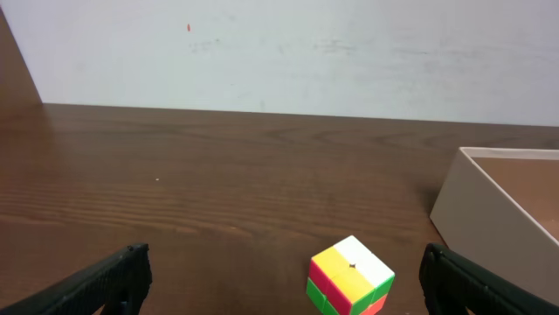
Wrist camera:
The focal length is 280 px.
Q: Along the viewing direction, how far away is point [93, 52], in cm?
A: about 54.8 cm
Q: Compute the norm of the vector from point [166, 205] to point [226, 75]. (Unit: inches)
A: about 12.0 in
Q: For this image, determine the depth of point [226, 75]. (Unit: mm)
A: about 562 mm
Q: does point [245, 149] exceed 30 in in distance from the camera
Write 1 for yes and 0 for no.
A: 0
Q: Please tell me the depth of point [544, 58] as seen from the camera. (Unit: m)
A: about 0.528 m
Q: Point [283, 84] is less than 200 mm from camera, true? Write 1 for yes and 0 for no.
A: 0
